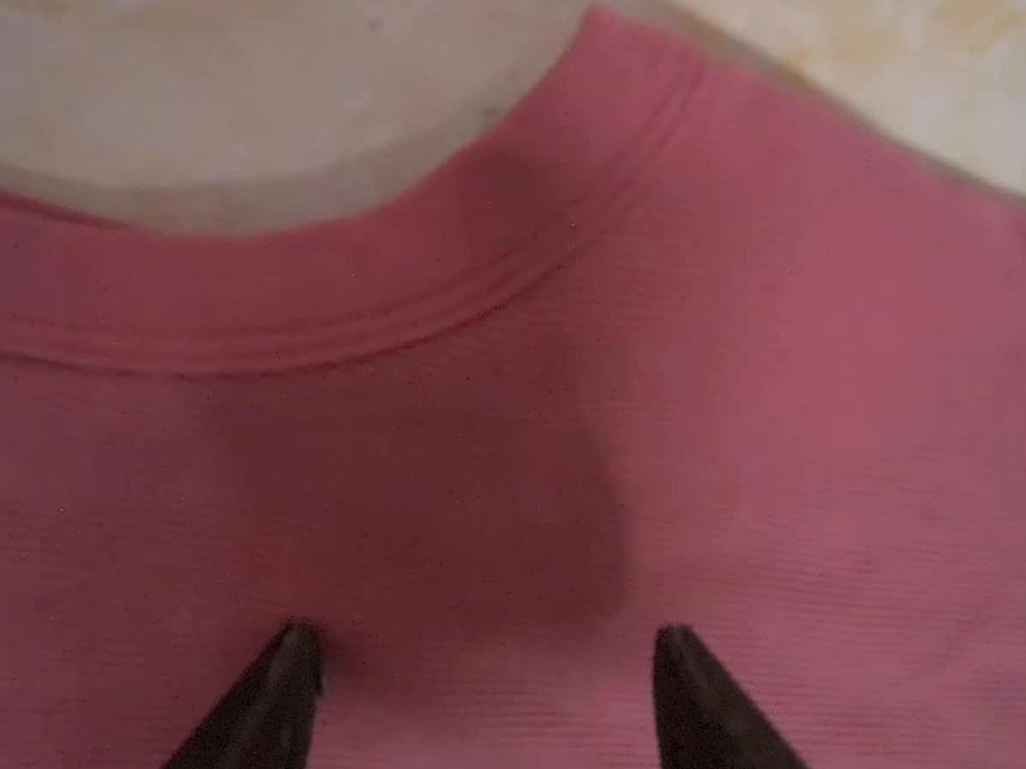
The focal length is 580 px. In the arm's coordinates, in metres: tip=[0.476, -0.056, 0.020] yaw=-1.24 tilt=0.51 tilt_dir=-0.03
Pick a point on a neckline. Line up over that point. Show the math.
Neckline: at (363, 349)
Spot straight below the gripper: (469, 641)
Gap right in the image ≈ -0.018 m
Gap up in the image ≈ 0.049 m
Image right, in the arm's axes = (cos(yaw), sin(yaw)) = (cos(-1.24), sin(-1.24)) = (0.325, -0.946)
Image up, in the arm's axes = (-sin(yaw), cos(yaw)) = (0.946, 0.325)
Move = gap right × image right + gap up × image up = -0.018 × (0.325, -0.946) + 0.049 × (0.946, 0.325) = (0.041, 0.033) m
Target = tip + move = (0.476, -0.056) + (0.041, 0.033) = (0.517, -0.023) m
Length of the move = √(0.041² + 0.033²) = 0.053 m
Lined up to begin with (within 0.02 m)? 0.053 ≥ 0.02, so no
